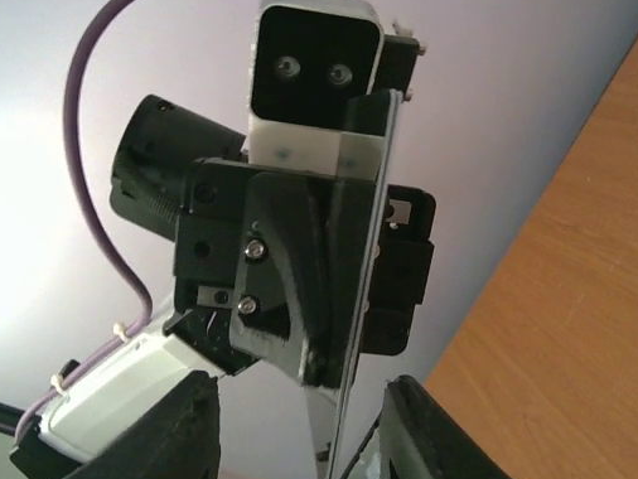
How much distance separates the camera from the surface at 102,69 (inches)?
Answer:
24.5
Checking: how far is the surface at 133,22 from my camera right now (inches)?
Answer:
23.8
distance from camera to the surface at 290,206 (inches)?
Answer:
6.2
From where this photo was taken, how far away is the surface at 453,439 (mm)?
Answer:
67
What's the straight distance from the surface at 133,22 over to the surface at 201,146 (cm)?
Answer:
45.6
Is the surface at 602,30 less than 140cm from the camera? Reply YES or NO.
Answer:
YES
